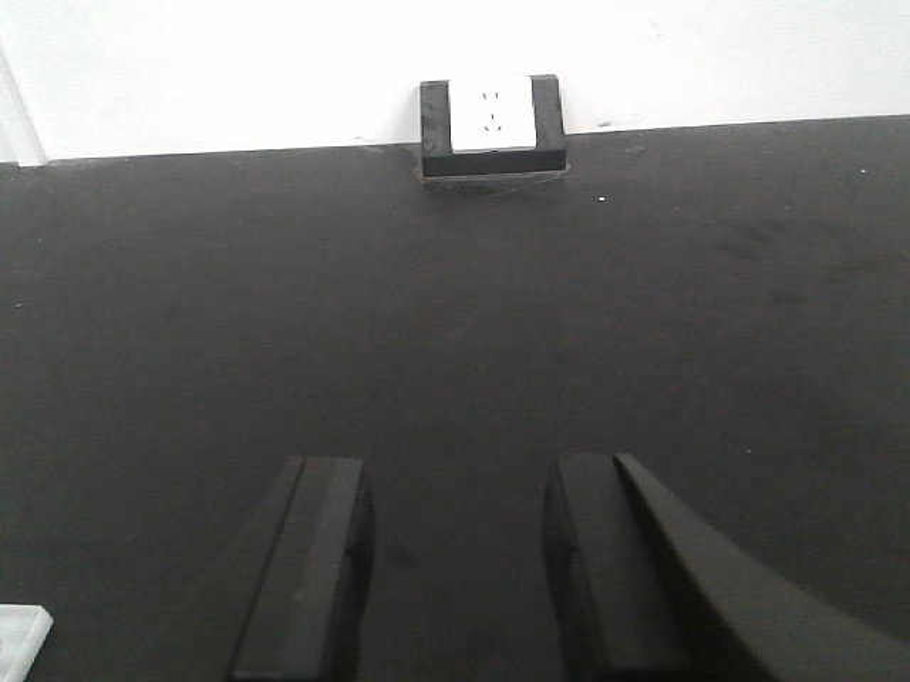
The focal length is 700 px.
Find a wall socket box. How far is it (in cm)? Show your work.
Position in the image: (485, 127)
Edge pixels: (421, 130), (561, 121)
Size in the image = √((561 - 421)² + (130 - 121)²) = 140 px
Real size ≈ 14.4 cm
Distance = focal length · real size / size in the image = 700 · 14.4 / 140 = 72.0 cm
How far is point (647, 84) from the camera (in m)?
0.766
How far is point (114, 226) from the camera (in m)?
0.673
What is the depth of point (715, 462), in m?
0.418
